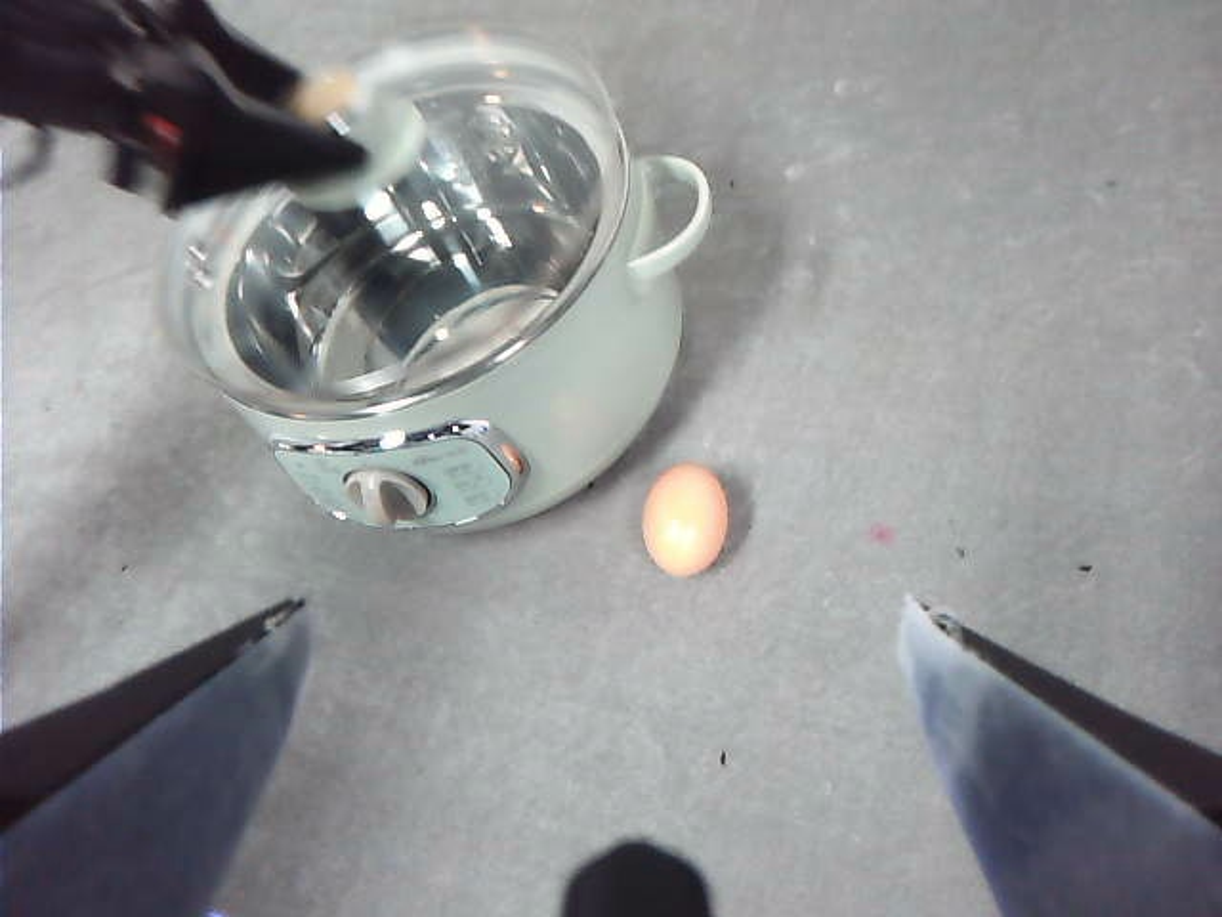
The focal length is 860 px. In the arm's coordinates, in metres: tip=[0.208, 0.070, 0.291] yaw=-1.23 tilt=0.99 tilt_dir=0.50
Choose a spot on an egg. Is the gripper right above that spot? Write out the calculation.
Egg: at (686, 518)
Spot straight below the gripper: (774, 893)
Error right in the image ≈ -0.025 m
Error up in the image ≈ 0.156 m
Image right, in the arm's axes = (cos(yaw), sin(yaw)) = (cos(-1.23), sin(-1.23)) = (0.334, -0.942)
Image up, in the arm's axes = (-sin(yaw), cos(yaw)) = (0.942, 0.334)
Move = error right * image right + error up * image up = -0.025 * (0.334, -0.942) + 0.156 * (0.942, 0.334) = (0.139, 0.076) m
Goal = tip + move = (0.208, 0.070) + (0.139, 0.076) = (0.347, 0.146) m
Length of the move = sqrt(0.139^2 + 0.076^2) = 0.158 m
Lined up (within 0.02 m)? 0.158 >= 0.02, so no
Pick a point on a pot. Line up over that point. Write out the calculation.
Pot: at (575, 409)
Spot straight below the gripper: (774, 893)
Error right in the image ≈ -0.070 m
Error up in the image ≈ 0.197 m
Image right, in the arm's axes = (cos(yaw), sin(yaw)) = (cos(-1.23), sin(-1.23)) = (0.334, -0.942)
Image up, in the arm's axes = (-sin(yaw), cos(yaw)) = (0.942, 0.334)
Move = error right * image right + error up * image up = -0.070 * (0.334, -0.942) + 0.197 * (0.942, 0.334) = (0.162, 0.132) m
Goal = tip + move = (0.208, 0.070) + (0.162, 0.132) = (0.370, 0.202) m
Length of the move = sqrt(0.162^2 + 0.132^2) = 0.209 m
Lined up already (within 0.02 m)? 0.209 >= 0.02, so no
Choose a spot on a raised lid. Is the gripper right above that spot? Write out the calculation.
Raised lid: at (480, 191)
Spot straight below the gripper: (774, 893)
Error right in the image ≈ -0.130 m
Error up in the image ≈ 0.353 m
Image right, in the arm's axes = (cos(yaw), sin(yaw)) = (cos(-1.23), sin(-1.23)) = (0.334, -0.942)
Image up, in the arm's axes = (-sin(yaw), cos(yaw)) = (0.942, 0.334)
Move = error right * image right + error up * image up = -0.130 * (0.334, -0.942) + 0.353 * (0.942, 0.334) = (0.289, 0.240) m
Goal = tip + move = (0.208, 0.070) + (0.289, 0.240) = (0.497, 0.310) m
Length of the move = sqrt(0.289^2 + 0.240^2) = 0.376 m
Lined up (within 0.02 m)? 0.376 >= 0.02, so no
